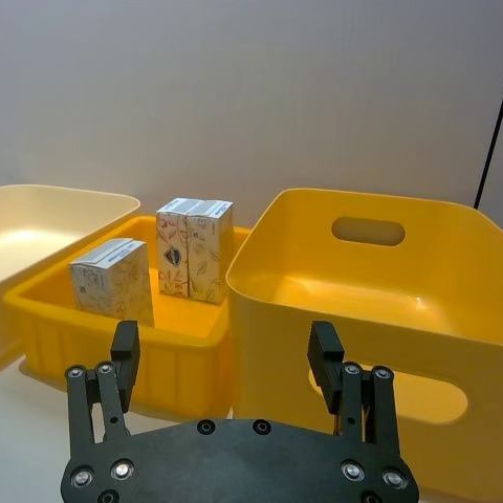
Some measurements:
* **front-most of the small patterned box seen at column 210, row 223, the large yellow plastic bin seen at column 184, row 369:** The large yellow plastic bin.
